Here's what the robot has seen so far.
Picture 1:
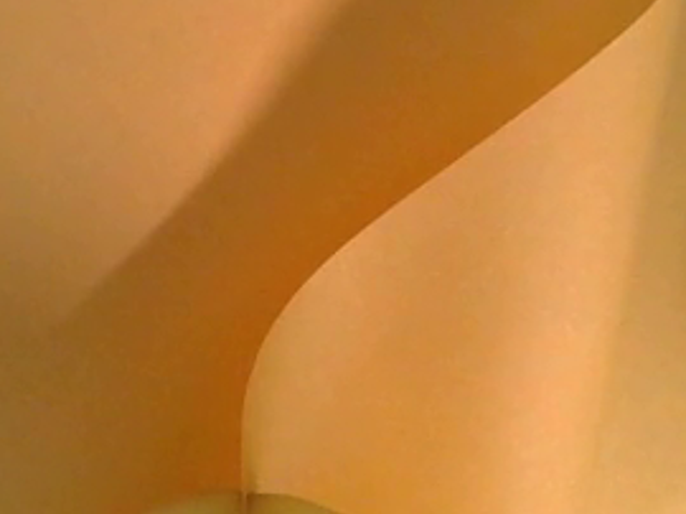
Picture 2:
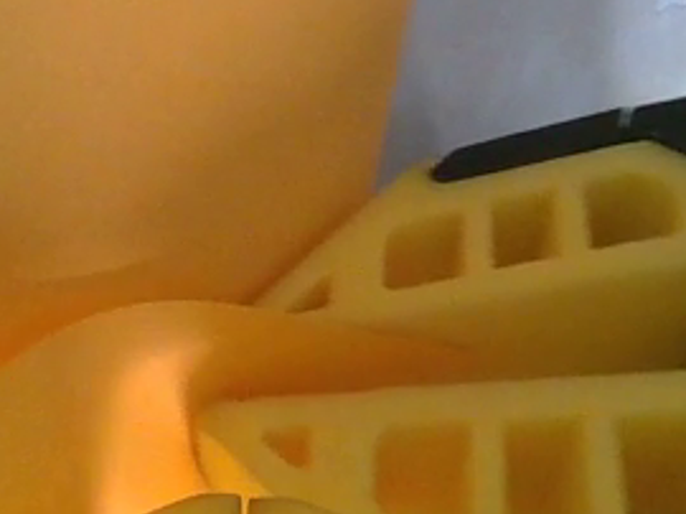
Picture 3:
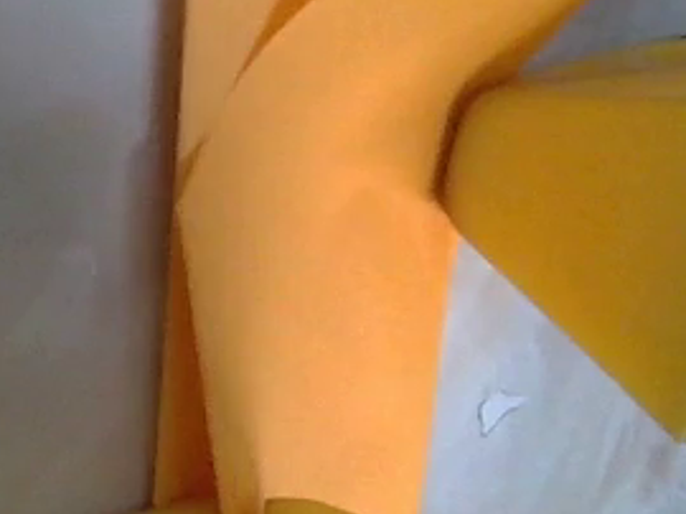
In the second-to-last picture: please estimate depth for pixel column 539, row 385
105 mm

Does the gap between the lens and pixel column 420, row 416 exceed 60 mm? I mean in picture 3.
yes

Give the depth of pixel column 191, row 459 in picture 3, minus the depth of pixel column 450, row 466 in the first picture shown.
-26 mm

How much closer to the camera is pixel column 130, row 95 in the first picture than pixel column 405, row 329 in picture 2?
23 mm

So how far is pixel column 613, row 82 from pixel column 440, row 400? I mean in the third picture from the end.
42 mm

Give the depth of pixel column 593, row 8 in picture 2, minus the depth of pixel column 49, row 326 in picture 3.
95 mm

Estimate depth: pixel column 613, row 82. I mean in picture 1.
119 mm

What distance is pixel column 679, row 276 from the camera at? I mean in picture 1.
127 mm

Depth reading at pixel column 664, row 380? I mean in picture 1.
129 mm

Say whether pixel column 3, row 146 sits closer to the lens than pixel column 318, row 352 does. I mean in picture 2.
yes

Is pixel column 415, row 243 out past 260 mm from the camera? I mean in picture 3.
no

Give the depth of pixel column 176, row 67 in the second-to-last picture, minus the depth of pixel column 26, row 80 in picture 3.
41 mm

